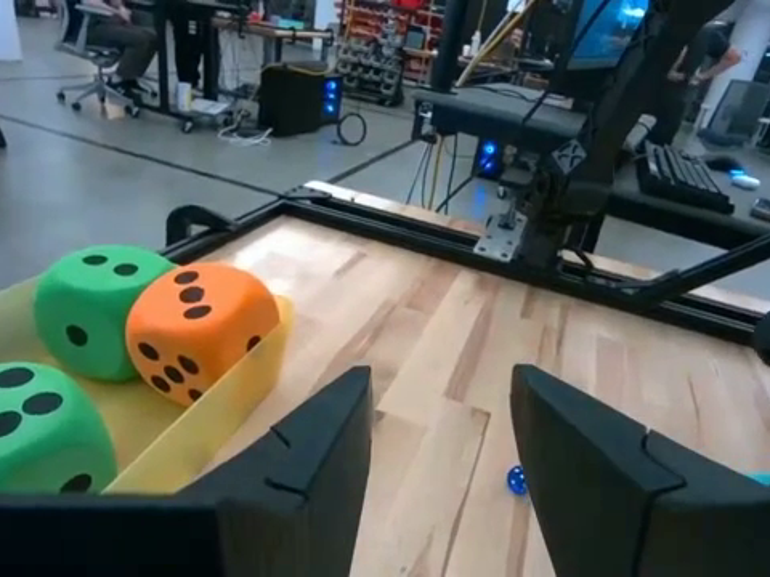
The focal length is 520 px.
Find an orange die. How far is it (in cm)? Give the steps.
Pixel: (204, 314)
Edge pixels: (140, 372), (247, 274)
Size in the image = √((247 - 140)² + (372 - 274)²) = 145 px
Actual size ≈ 10.0 cm
Distance from the camera = focal length × actual size / size in the image = 520 × 10.0 / 145 = 35.9 cm
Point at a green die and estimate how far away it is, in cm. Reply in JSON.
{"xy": [93, 282], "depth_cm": 36.2}
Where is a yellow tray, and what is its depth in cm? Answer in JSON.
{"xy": [167, 438], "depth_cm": 27.8}
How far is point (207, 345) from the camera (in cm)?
33.0
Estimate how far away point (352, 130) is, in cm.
521.1
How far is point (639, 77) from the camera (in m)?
0.505
